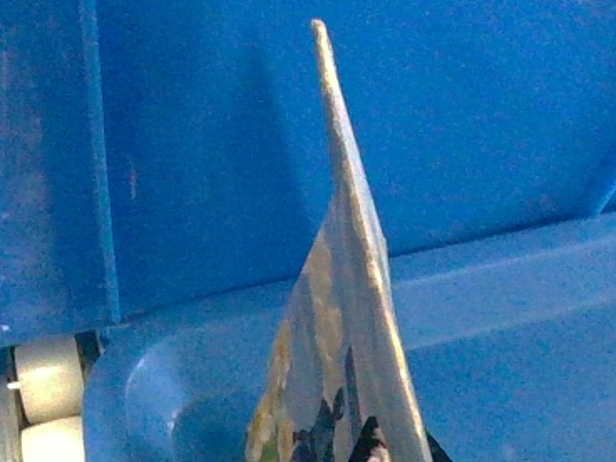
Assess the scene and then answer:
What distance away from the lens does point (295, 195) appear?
0.711 feet

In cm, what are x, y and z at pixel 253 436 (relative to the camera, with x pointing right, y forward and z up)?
(-1.5, 18.4, -5.7)

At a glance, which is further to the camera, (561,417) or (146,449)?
(561,417)

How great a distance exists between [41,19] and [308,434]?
0.350 feet

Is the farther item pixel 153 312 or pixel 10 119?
pixel 153 312

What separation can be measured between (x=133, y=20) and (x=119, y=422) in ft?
0.363

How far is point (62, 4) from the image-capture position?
15.1 cm

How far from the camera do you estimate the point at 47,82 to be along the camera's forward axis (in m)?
0.163

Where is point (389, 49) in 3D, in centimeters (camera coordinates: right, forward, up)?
(2.3, 19.2, 5.0)

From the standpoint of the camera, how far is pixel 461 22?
7.76 inches

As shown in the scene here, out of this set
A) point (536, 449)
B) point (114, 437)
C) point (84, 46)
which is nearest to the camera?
point (84, 46)

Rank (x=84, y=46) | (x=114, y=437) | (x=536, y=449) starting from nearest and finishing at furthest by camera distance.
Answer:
(x=84, y=46) < (x=114, y=437) < (x=536, y=449)

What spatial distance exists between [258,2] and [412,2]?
0.043 m

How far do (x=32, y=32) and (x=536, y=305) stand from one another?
0.212m

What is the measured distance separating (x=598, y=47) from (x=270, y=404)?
0.159 metres

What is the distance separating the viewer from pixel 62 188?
0.607 feet

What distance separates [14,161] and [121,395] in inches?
2.93

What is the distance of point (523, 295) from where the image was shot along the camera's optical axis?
272 mm

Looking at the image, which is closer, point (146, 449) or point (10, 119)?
point (10, 119)

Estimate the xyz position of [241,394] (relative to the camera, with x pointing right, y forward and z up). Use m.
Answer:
(-0.023, 0.230, -0.057)

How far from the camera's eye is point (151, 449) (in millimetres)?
202

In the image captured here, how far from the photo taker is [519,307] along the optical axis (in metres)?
0.273

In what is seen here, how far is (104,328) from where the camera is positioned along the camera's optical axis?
0.720 feet
